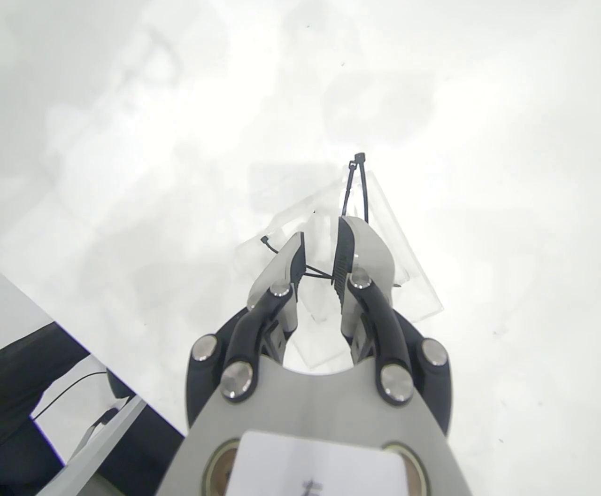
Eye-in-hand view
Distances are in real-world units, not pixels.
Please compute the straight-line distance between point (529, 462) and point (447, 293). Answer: 178 millimetres
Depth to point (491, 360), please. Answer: 168 millimetres
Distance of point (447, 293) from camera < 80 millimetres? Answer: no
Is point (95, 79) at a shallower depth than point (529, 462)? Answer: yes
